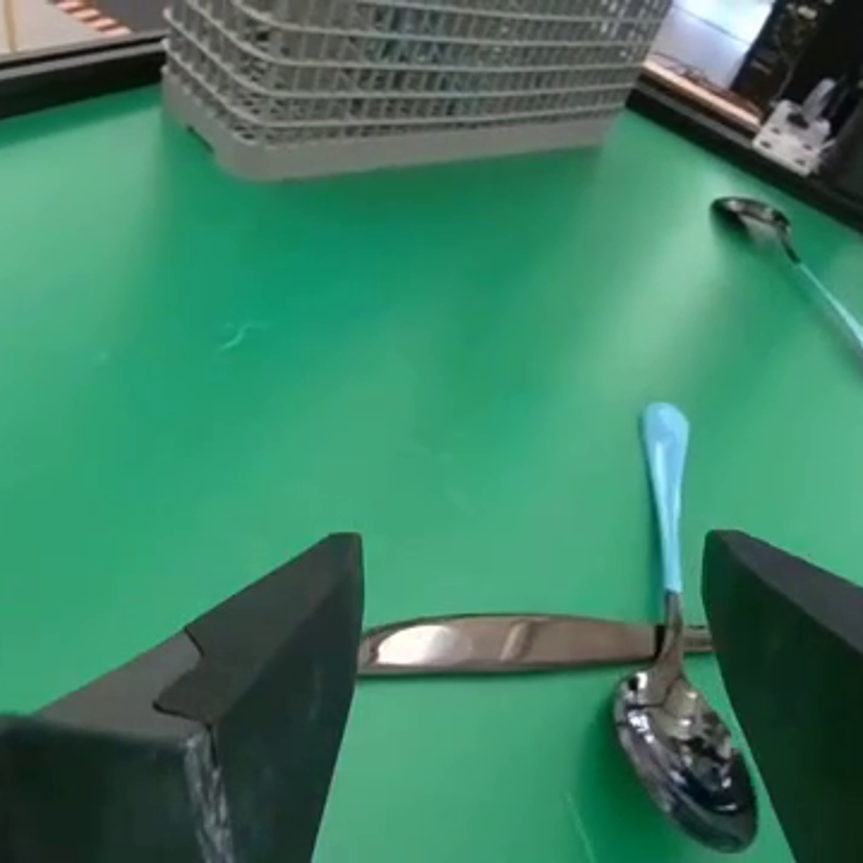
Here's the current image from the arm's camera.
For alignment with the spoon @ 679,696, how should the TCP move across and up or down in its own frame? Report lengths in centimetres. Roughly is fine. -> right by 5; down by 9
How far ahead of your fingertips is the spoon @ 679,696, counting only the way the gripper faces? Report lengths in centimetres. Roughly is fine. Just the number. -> 9
